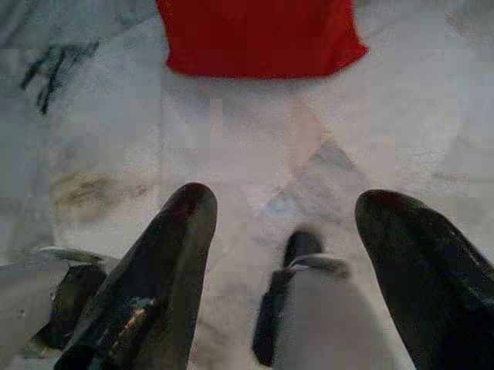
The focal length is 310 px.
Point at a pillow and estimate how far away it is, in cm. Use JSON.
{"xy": [258, 34], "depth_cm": 49.6}
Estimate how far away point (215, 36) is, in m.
0.506
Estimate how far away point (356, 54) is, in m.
0.584
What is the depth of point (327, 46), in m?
0.546
